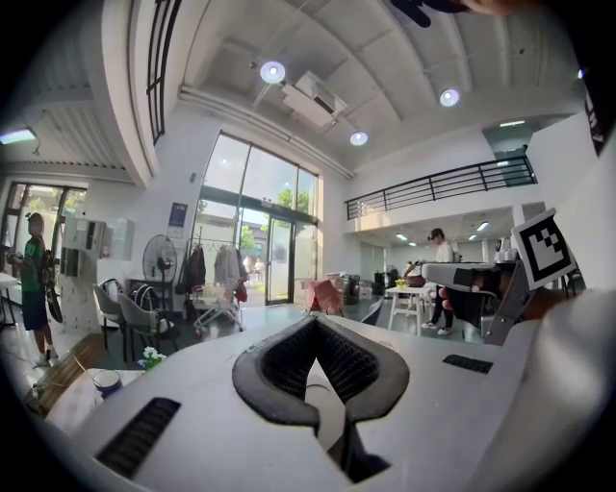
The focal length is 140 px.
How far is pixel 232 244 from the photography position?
9.926 feet

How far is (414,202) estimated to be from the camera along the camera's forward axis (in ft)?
12.039

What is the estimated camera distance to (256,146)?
3553 mm

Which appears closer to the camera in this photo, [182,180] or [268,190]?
[182,180]

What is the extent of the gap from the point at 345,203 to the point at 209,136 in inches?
189.39

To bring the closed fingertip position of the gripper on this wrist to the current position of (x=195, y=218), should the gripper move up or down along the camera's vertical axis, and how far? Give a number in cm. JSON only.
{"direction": "up", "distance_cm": 58.4}

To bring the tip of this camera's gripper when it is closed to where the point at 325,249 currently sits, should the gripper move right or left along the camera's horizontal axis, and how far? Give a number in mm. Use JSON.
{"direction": "right", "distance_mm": 418}

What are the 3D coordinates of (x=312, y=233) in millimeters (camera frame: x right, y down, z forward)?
(-1, -336, 4695)

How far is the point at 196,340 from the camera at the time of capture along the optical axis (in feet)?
4.757

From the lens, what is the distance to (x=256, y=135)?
3252 millimetres

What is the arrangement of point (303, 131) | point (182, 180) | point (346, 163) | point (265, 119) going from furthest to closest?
point (346, 163) > point (303, 131) > point (265, 119) > point (182, 180)

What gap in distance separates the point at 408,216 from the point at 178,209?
5.530 meters

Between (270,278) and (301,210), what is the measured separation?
225.2 cm

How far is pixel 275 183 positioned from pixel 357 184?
122.21 inches

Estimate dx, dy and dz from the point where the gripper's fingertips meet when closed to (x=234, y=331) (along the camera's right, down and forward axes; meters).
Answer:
(-1.257, 1.342, 1.858)

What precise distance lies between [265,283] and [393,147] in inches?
233.21

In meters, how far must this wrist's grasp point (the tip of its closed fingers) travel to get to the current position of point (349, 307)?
4.036

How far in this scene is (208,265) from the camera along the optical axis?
259.1cm

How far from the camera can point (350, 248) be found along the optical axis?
5.492 m

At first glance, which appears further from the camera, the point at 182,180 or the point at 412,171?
the point at 412,171

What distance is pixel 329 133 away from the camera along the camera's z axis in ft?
14.814

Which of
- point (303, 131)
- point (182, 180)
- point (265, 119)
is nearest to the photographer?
point (182, 180)

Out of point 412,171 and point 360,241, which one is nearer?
point 412,171

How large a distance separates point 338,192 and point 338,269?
9.348ft

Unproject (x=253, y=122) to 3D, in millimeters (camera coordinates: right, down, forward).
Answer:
(-1511, -3146, 2947)

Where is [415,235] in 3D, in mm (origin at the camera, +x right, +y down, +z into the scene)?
(3997, -327, 4977)

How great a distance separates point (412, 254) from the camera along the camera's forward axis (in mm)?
6033
